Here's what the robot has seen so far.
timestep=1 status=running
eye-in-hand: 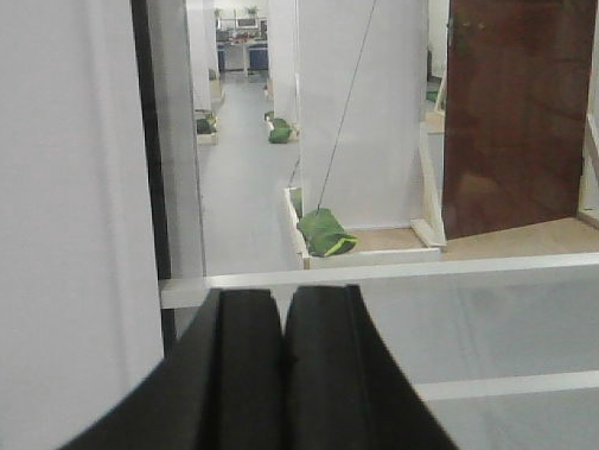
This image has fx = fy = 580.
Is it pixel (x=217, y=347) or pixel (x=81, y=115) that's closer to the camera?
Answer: pixel (x=217, y=347)
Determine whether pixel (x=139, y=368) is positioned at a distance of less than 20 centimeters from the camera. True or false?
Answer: false
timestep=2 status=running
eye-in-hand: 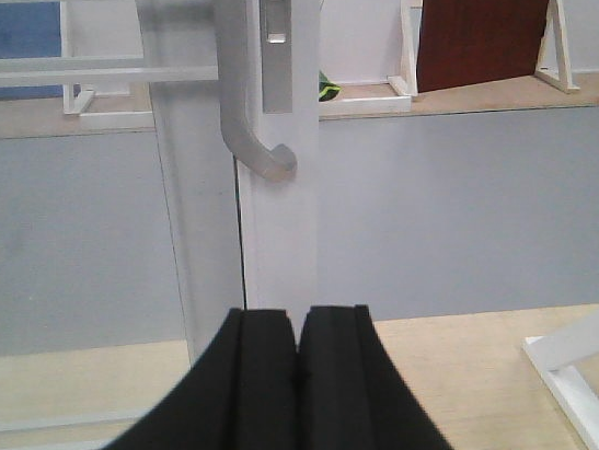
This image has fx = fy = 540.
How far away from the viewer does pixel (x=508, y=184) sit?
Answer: 209.6 centimeters
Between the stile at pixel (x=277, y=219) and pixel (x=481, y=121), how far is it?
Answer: 237.3 centimeters
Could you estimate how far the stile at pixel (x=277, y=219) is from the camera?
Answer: 52.6 centimeters
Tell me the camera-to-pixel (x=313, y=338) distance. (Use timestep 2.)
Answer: 9.8 centimeters
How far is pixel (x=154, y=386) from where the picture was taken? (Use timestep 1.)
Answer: 8.7 centimeters
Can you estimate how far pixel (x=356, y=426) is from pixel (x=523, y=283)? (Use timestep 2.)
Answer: 162.4 centimeters
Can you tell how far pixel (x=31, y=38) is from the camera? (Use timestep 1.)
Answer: 24.7 centimeters
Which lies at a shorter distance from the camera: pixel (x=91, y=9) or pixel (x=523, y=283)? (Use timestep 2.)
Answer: pixel (x=91, y=9)
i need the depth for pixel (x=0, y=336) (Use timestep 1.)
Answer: 27.8 centimeters
